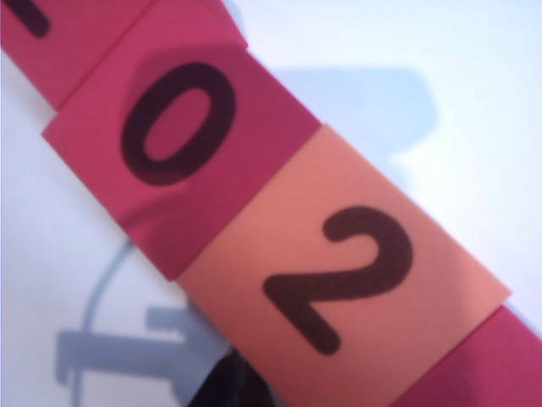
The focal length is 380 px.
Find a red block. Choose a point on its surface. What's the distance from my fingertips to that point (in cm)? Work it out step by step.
Where the fingertips would meet: at (239, 352), depth ≈ 9.6 cm
Red block: at (178, 129), depth ≈ 8.7 cm
Ahead = object depth - fingertip depth = 8.7 - 9.6 = -0.9 cm
Right of the fingertips ≈ -1.3 cm
Down from the fingertips ≈ -5.4 cm
Straight-line distance = √(ahead² + right² + down²) = √((-0.9)² + (-1.3)² + (-5.4)²) = 5.6 cm
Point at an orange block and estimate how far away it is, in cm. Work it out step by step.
Position in the image: (343, 292)
Edges: (248, 203), (424, 372)
Size in the image = √((424 - 248)² + (372 - 203)²) = 244 px
Physical size ≈ 4.9 cm
Distance from the camera = focal length · physical size / size in the image = 380 · 4.9 / 244 = 7.6 cm
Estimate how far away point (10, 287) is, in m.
0.154
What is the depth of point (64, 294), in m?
0.149
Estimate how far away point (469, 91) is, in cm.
12.4
